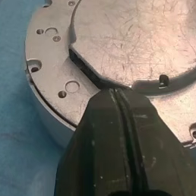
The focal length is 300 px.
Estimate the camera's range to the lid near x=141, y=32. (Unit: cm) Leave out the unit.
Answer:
11.7
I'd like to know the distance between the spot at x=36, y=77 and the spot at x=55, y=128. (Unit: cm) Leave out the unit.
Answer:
2.1
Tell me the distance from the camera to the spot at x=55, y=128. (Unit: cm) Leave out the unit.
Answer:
11.4
